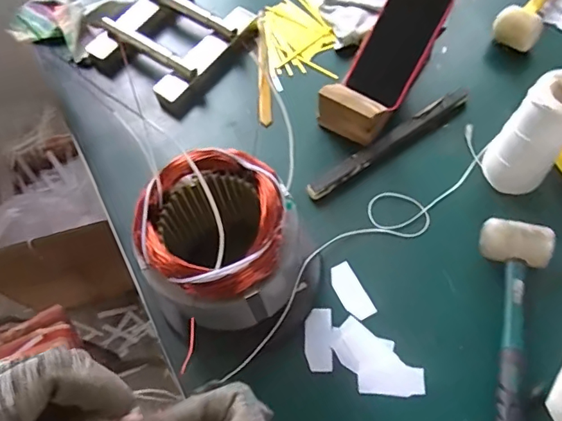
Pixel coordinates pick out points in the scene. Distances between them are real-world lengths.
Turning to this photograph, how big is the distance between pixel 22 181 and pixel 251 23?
0.817 meters

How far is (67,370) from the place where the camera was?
21.5 centimetres

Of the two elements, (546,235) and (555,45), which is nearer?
(546,235)

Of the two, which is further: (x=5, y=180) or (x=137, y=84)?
(x=5, y=180)

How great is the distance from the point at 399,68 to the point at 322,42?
0.481 ft

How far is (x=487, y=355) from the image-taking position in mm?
560

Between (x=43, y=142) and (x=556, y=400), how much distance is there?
1.174m

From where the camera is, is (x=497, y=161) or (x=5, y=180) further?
(x=5, y=180)

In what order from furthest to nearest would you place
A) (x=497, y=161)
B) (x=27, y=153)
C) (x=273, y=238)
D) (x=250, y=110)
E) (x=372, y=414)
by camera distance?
(x=27, y=153) → (x=250, y=110) → (x=497, y=161) → (x=372, y=414) → (x=273, y=238)

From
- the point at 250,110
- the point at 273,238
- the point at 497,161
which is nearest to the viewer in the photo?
the point at 273,238

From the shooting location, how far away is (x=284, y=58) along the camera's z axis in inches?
29.35

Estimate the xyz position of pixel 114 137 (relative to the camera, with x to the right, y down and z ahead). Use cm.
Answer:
(-24.9, -10.9, 73.2)

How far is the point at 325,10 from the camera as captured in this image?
762mm

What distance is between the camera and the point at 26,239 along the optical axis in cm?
94.1

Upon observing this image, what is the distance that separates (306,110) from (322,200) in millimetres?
155

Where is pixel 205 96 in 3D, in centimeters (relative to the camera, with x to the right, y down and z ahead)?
(-11.0, -16.5, 71.1)

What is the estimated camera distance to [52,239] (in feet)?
3.168

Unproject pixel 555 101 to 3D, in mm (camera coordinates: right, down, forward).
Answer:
(277, -110, 496)

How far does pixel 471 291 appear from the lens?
0.590 m

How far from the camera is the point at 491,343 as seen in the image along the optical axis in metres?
0.563

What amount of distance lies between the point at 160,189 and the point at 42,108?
1112mm

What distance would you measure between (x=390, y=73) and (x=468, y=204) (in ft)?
0.658

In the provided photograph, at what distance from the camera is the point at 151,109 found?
0.717 m
